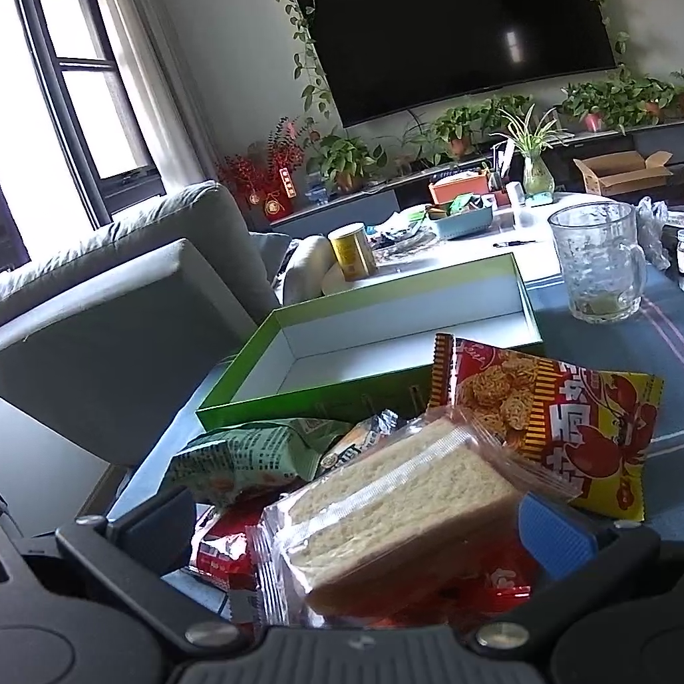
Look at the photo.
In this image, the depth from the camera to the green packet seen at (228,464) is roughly 30.0 cm.
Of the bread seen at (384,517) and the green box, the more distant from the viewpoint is the green box.
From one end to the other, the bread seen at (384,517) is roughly 9.4 cm.
